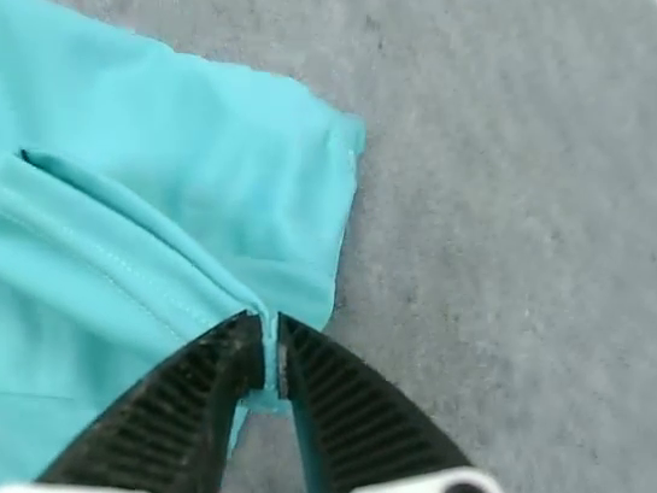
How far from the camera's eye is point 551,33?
32.4 cm

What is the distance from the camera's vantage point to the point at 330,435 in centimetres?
9.2

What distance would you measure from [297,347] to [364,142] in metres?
0.174

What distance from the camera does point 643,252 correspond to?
1.090 ft

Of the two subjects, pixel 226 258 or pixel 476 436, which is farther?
pixel 476 436

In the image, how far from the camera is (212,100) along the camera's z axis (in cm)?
22.9

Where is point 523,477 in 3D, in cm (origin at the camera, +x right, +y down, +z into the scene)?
(9.9, 11.8, 28.7)

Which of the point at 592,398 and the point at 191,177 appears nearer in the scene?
the point at 191,177

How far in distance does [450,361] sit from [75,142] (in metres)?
0.198

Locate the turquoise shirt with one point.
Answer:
(104,197)

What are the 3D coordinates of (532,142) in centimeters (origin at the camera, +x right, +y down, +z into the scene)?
(11.3, -5.8, 31.1)

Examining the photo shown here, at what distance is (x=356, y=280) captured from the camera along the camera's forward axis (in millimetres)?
264

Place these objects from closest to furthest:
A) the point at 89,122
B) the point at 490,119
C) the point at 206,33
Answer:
the point at 89,122 → the point at 206,33 → the point at 490,119

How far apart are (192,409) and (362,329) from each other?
171 mm

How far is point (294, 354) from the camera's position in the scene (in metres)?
0.114

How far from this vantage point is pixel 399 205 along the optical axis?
27.6 centimetres

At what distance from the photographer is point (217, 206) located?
0.727ft

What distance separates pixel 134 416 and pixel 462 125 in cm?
24.6
